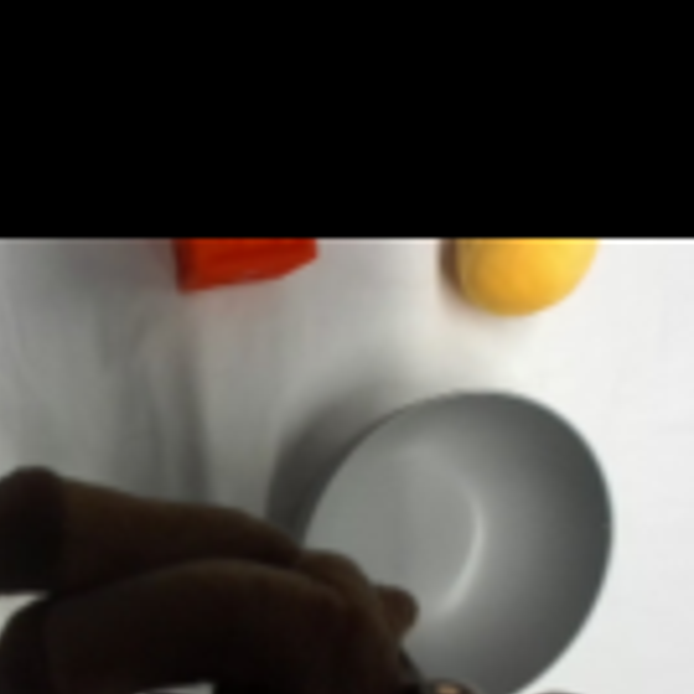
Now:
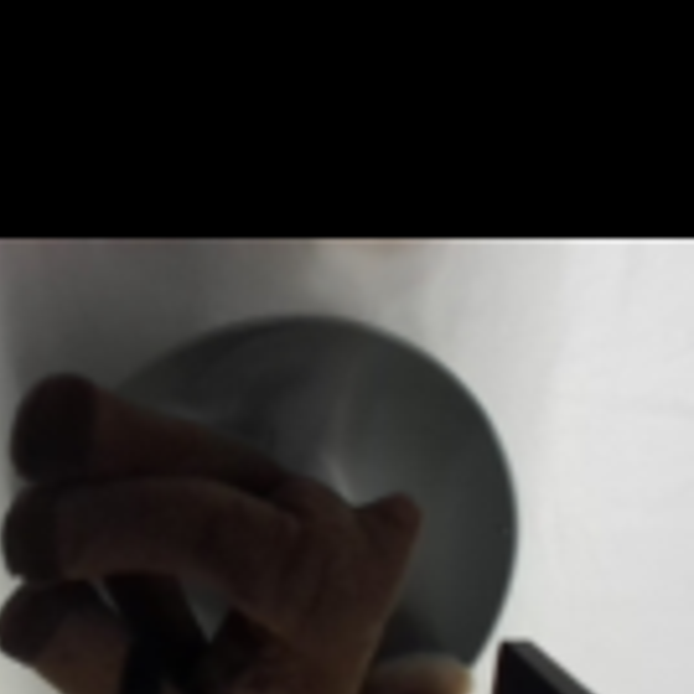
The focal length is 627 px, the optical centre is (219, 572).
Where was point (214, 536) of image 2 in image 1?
moved
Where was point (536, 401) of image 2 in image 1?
[595, 431]
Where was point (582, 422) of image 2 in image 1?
[629, 443]
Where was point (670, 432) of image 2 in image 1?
[692, 446]
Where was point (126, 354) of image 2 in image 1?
[319, 418]
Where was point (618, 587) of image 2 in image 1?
[665, 564]
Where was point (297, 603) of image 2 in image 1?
moved
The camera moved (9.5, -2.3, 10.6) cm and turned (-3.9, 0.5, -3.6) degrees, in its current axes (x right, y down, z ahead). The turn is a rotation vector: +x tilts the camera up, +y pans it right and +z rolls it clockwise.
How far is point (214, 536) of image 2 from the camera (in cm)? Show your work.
In image 1: it moved, so can't triangulate
Depth ≈ 13.6 cm
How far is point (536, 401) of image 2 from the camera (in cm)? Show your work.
In image 1: (595, 431)
Lens distortion: small
With the camera's turn undone = (595, 431) rotated by (3.9, -0.5, 3.6) degrees = (603, 411)
Parallax in x = 603 - 536 = 67 px
Pixels from centre = 603 - 219 = 384 px
Depth = (focal length × move right - pixels from centre × move ahead) / parallax = (627 × 9.5 - 384 × 10.6) / 67 = (5956.5 - 4070.4) / 67 = 1886.1 / 67 = 28.2 cm
